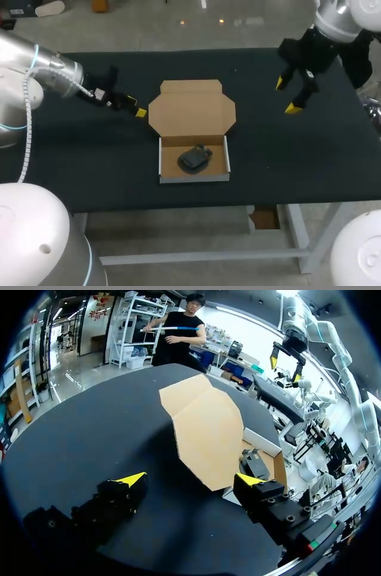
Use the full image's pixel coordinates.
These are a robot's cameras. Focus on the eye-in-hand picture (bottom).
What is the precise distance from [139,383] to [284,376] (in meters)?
2.212

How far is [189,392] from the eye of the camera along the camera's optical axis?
0.675 ft

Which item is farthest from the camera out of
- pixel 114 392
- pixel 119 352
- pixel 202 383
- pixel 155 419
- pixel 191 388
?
pixel 119 352

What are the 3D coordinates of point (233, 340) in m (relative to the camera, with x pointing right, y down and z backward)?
(1.554, -3.312, -3.596)

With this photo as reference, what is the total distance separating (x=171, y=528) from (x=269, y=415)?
65.2 cm

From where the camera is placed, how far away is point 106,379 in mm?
1833

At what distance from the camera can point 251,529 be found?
0.504 feet

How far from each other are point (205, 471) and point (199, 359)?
473.2cm

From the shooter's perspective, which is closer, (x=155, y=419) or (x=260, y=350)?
(x=155, y=419)

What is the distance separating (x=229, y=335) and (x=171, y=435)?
5027mm

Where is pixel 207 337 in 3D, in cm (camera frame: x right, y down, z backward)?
(61.9, -358.4, -392.2)

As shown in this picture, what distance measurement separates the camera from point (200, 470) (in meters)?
0.144

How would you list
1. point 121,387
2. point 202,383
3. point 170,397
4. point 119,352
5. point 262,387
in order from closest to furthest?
point 170,397
point 202,383
point 121,387
point 262,387
point 119,352

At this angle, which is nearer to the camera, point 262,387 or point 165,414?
point 165,414

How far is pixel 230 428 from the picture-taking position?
24.9cm

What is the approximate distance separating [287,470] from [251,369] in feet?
11.621

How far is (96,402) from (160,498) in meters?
0.302

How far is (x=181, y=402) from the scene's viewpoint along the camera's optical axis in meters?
0.180

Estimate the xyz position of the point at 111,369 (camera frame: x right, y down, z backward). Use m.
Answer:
(-1.781, -1.345, -2.183)

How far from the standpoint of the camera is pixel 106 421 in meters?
0.239

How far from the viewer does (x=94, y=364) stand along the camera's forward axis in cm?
217.2

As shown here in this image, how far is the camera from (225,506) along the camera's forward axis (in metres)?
0.184

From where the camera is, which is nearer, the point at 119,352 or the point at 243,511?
the point at 243,511
